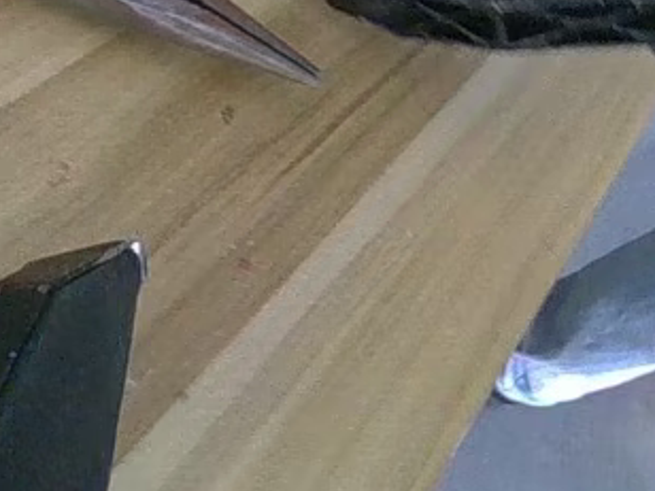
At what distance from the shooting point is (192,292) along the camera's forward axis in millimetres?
154

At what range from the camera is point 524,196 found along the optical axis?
220 mm

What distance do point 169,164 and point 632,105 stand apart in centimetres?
16.9

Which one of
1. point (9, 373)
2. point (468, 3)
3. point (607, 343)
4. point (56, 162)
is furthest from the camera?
point (607, 343)

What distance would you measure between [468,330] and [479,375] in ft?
0.034

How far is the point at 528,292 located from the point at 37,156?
0.124m

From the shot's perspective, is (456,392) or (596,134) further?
(596,134)

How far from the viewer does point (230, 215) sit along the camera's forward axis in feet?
0.532

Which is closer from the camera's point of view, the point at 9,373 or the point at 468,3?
the point at 9,373

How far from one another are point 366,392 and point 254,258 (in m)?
0.037

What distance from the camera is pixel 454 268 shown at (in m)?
0.197

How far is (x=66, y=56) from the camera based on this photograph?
14.9cm

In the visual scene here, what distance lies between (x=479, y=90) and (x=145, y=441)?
129 millimetres

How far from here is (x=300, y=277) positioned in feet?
0.555

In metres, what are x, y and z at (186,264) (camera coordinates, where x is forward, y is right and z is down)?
(0.154, -0.026, 0.003)

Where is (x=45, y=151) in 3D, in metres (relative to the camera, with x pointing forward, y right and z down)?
(0.142, -0.047, -0.016)

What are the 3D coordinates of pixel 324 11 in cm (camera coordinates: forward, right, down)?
(19.2, -0.1, -5.4)

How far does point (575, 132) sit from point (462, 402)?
0.097 metres

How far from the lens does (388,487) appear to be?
6.70 inches

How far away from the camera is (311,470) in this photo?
16.1 cm

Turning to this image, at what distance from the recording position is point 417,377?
0.596 ft

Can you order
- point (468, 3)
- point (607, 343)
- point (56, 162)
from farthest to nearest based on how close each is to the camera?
point (607, 343), point (468, 3), point (56, 162)
